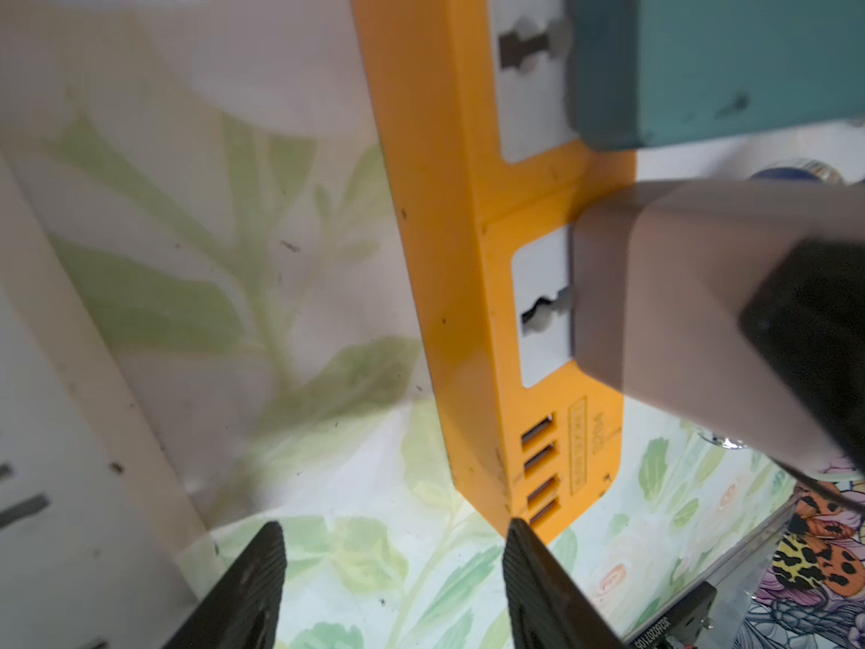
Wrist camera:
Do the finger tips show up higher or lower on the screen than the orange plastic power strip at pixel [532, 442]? The finger tips are lower in the picture.
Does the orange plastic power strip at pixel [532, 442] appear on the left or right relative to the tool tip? The orange plastic power strip at pixel [532, 442]? right.
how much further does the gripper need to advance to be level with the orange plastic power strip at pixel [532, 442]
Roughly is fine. Close to 0.02 metres.
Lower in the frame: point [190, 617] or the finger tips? Point [190, 617] is lower in the frame.
